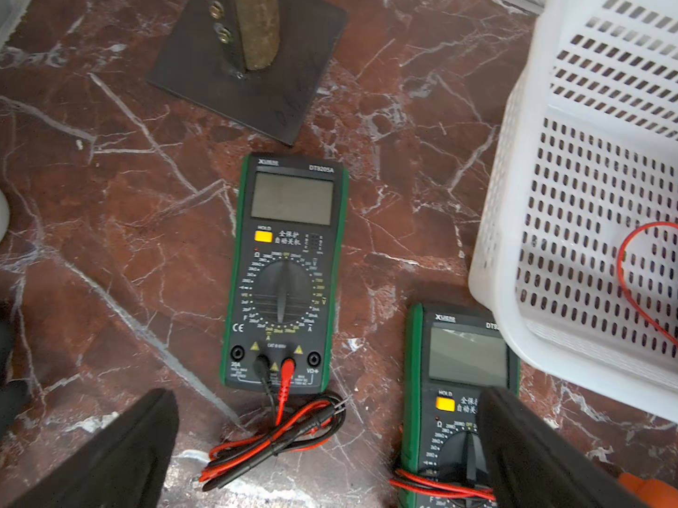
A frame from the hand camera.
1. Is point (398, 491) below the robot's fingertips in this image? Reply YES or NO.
YES.
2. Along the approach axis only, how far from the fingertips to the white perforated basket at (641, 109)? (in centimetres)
To be level with the white perforated basket at (641, 109), the gripper must still advance 23.7 cm.
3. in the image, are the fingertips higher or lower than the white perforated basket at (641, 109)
In the image, the fingertips appear lower than the white perforated basket at (641, 109).
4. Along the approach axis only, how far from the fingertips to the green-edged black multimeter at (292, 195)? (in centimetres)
To be level with the green-edged black multimeter at (292, 195), the gripper must still advance 17.2 cm.
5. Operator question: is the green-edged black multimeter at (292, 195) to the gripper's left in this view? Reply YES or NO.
YES
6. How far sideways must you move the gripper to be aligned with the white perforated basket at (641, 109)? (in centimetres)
The left/right gap between the gripper fingers and the white perforated basket at (641, 109) measures 28.7 cm right.
